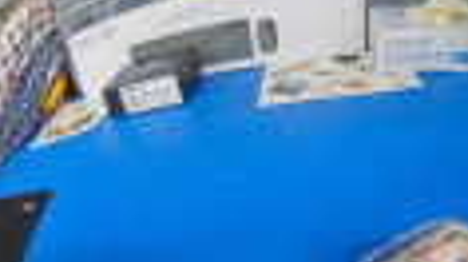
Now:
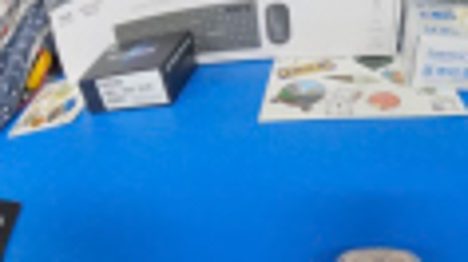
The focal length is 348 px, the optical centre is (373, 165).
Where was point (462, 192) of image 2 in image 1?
[416, 136]
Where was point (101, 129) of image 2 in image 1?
[121, 131]
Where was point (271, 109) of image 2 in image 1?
[266, 99]
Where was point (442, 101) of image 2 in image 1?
[401, 80]
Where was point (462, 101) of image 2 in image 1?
[418, 79]
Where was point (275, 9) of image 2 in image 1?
[265, 24]
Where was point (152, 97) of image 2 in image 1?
[169, 98]
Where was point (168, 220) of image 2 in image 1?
[190, 176]
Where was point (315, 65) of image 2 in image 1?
[299, 66]
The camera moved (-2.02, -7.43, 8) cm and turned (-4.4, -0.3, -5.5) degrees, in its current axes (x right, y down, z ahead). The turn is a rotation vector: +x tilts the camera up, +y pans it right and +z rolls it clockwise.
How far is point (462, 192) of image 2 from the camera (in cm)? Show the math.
Same point in image 1: (416, 136)
Lens distortion: small
With the camera's turn undone = (416, 136) rotated by (4.4, 0.3, 5.5) degrees = (422, 113)
Shift in y = 113 − 192 = -79 px
Pixels from centre = 113 − 165 = -52 px
Depth = (focal length × move down − pixels from centre × move ahead) ÷ shift = (348 × (-7.43) − (-52) × 8) ÷ (-79) = (-2585.64 − (-416)) ÷ (-79) = -2169.64 ÷ (-79) = 27.5 cm
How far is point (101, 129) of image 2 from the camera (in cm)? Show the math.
Same point in image 1: (121, 131)
Lens distortion: too large to triangulate
Depth ≈ 31.7 cm
